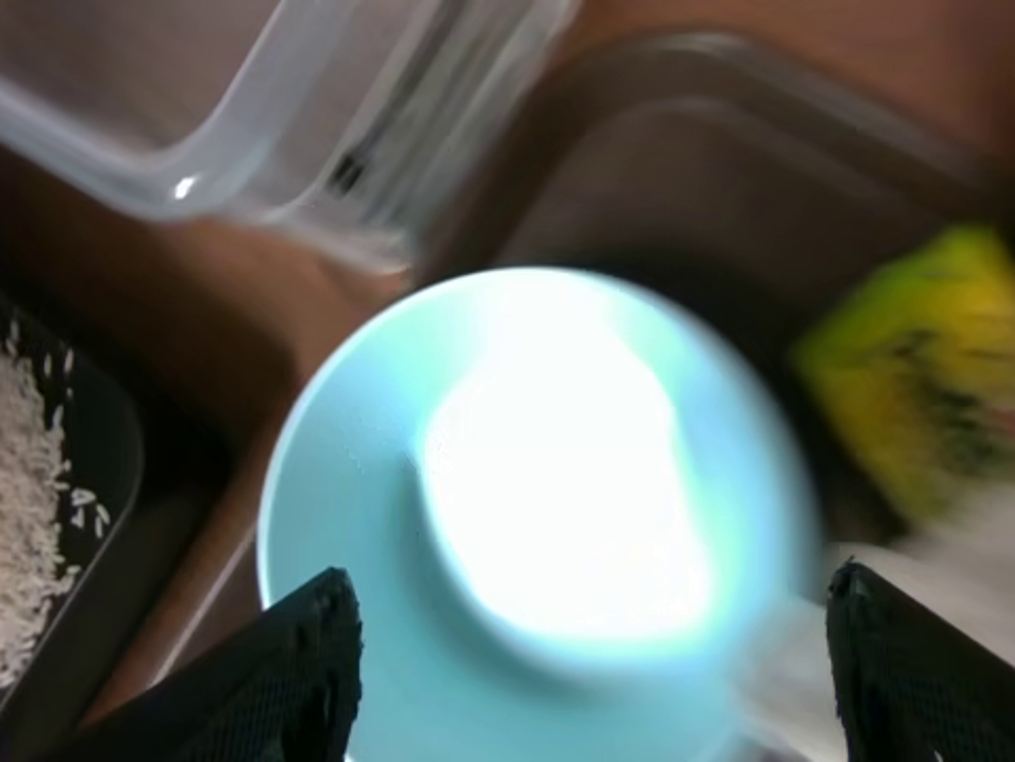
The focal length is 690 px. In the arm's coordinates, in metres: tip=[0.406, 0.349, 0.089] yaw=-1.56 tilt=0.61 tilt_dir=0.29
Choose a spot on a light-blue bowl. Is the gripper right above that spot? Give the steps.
Light-blue bowl: at (470, 699)
Where the gripper would land: (645, 560)
Offset right in the image: about -0.047 m
Offset up in the image: about -0.037 m
Image right, in the arm's axes = (cos(yaw), sin(yaw)) = (cos(-1.56), sin(-1.56)) = (0.011, -1.000)
Image up, in the arm's axes = (-sin(yaw), cos(yaw)) = (1.000, 0.011)
Move = offset right * image right + offset up * image up = -0.047 * (0.011, -1.000) + (-0.037) * (1.000, 0.011) = (-0.038, 0.047) m
Goal = tip + move = (0.406, 0.349) + (-0.038, 0.047) = (0.368, 0.396) m
Length of the move = sqrt((-0.038)^2 + 0.047^2) = 0.060 m
Lined up (within 0.02 m)? 0.060 >= 0.02, so no
